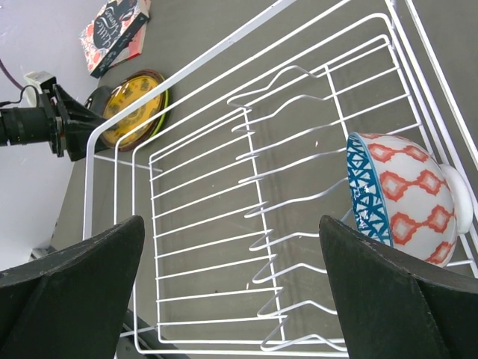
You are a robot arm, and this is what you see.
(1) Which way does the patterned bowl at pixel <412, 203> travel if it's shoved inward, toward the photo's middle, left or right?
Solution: left
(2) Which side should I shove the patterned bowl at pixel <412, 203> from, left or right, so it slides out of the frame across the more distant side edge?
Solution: right
